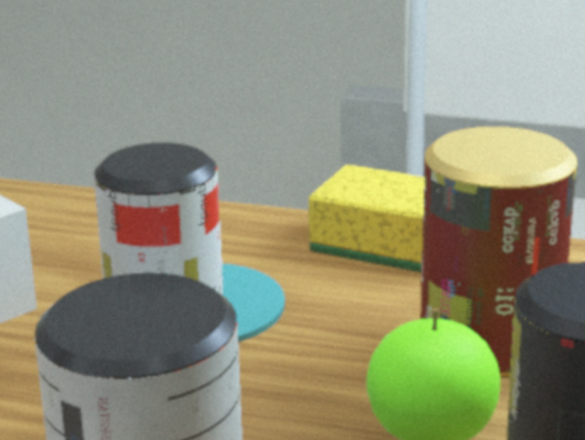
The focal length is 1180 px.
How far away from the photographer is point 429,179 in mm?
576

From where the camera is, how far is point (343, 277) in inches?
27.48

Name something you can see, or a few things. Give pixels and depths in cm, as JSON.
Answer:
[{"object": "sponge", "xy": [370, 218], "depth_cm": 70.1}, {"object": "can", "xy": [135, 390], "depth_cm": 40.5}]

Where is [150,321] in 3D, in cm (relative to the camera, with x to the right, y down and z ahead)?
(-5.1, 3.7, 42.9)

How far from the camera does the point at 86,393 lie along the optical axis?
408 mm

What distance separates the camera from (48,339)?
0.419 m

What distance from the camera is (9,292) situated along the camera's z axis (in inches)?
25.71

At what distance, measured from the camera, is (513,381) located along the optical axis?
1.325 ft

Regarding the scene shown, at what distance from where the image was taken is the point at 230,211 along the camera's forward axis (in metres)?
0.788

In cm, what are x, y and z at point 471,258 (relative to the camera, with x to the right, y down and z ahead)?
(8.6, 1.9, 56.7)

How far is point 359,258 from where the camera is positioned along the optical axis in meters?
0.715
